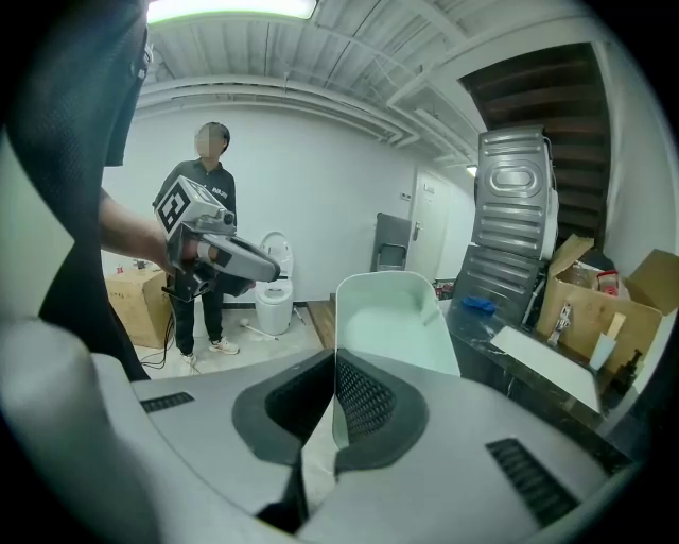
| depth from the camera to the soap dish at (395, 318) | 0.5 ft |
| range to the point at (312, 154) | 5.5 ft |
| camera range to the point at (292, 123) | 4.8 ft |
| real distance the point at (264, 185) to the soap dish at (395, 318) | 6.5 ft |
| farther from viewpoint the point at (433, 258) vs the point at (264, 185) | The point at (433, 258) |
